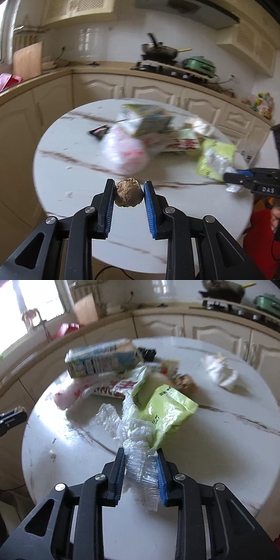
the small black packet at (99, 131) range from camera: 0.282 meters
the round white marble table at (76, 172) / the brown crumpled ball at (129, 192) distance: 0.119 meters
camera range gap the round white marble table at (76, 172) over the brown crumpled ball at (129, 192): 0.081 meters
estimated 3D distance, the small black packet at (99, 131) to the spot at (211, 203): 0.256 meters
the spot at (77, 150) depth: 0.222 meters
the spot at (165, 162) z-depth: 0.235 meters
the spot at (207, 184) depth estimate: 0.202 meters
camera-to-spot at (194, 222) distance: 0.066 meters
